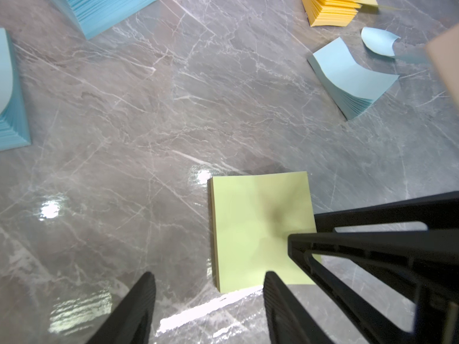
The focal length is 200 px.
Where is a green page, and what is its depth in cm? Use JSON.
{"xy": [263, 209], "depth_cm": 15.6}
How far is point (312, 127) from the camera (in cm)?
19.8
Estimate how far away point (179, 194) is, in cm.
15.0
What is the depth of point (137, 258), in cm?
13.5
